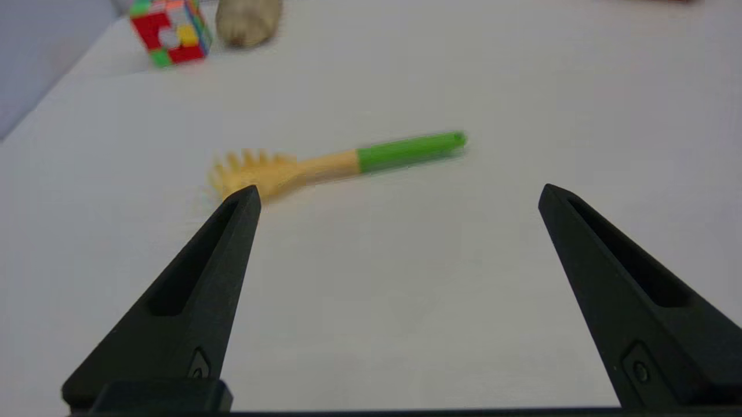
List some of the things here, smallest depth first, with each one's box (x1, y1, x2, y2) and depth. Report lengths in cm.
1. rubik's cube: [130, 0, 212, 67]; 38.4 cm
2. brown round object: [216, 0, 283, 47]; 38.8 cm

